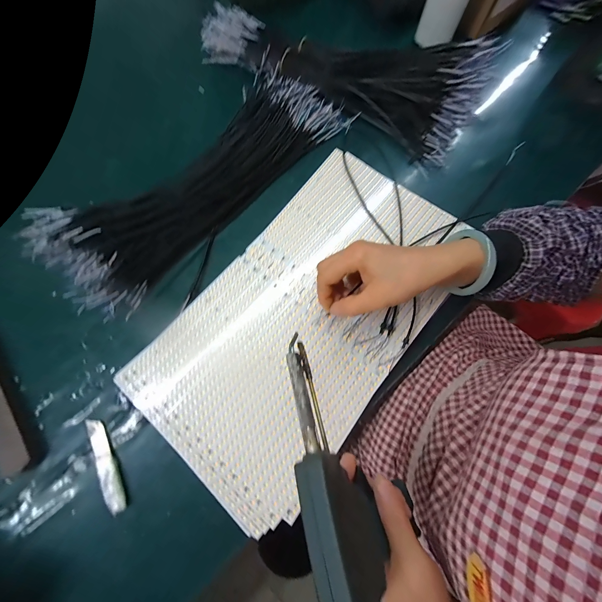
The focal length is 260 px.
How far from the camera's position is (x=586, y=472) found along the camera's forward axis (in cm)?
15.0

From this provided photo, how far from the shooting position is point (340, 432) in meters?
0.293

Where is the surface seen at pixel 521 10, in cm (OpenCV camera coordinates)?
(42.6, -56.2, 50.5)

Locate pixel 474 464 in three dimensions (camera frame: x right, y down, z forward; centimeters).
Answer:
(13.6, 12.8, 20.4)

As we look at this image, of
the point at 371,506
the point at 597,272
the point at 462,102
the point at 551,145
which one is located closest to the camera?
the point at 371,506

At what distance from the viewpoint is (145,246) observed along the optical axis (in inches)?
13.59

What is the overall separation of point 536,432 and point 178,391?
0.324 metres

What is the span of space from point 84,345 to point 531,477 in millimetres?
467

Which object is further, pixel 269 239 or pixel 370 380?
pixel 269 239

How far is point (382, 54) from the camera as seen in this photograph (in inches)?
15.82

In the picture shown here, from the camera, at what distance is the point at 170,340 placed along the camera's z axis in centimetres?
31.4

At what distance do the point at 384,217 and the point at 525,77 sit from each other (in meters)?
0.410

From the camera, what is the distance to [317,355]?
0.313 metres

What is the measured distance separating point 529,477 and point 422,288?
0.494 feet

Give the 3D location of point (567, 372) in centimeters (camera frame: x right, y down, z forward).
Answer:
(18.4, 4.9, 18.0)

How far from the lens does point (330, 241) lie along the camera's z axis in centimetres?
35.1

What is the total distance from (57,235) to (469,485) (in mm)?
482

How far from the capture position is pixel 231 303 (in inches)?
12.90

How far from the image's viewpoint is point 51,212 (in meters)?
0.321

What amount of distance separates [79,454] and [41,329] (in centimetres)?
17.2

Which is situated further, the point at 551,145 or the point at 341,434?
the point at 551,145

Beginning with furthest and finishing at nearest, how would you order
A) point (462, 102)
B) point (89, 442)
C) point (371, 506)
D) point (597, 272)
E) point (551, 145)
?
point (551, 145)
point (462, 102)
point (89, 442)
point (597, 272)
point (371, 506)
